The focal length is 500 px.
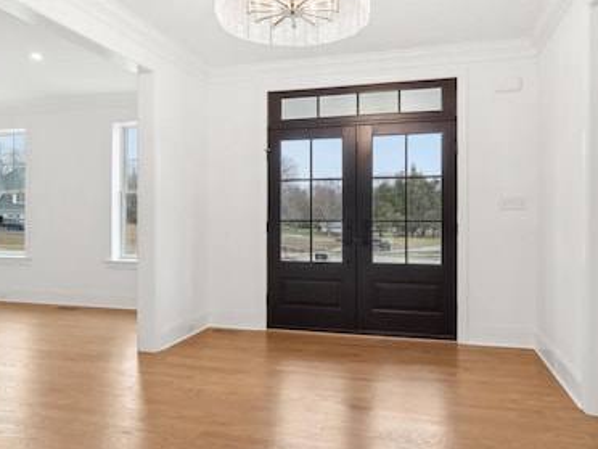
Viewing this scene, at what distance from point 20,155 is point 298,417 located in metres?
6.38

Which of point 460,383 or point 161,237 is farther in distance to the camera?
point 161,237

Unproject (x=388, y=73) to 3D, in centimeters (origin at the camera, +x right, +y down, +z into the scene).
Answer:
(91, -155, 514)

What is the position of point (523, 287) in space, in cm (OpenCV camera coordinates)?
(213, 59, 484)

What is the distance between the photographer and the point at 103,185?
22.5 ft

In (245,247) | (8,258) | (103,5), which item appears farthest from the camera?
(8,258)

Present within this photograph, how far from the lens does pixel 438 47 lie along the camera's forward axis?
489 cm

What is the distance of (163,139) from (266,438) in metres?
2.94

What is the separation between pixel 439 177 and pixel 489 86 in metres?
0.99

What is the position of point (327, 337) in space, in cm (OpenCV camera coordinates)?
(29, 117, 526)

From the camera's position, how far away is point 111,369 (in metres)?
4.11

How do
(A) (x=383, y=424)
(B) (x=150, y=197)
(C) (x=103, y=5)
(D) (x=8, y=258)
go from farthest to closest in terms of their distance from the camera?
(D) (x=8, y=258), (B) (x=150, y=197), (C) (x=103, y=5), (A) (x=383, y=424)

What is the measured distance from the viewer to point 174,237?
16.2 ft

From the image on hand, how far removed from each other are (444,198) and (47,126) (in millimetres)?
5547

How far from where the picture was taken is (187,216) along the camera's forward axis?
5.20m

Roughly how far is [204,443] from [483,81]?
4062 mm

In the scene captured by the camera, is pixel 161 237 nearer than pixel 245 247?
Yes

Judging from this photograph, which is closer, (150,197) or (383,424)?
(383,424)

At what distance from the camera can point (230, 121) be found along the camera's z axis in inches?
222

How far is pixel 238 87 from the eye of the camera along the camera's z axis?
18.3ft

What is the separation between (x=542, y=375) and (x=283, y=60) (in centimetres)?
379

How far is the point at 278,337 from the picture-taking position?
523cm

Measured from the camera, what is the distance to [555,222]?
4.10 metres
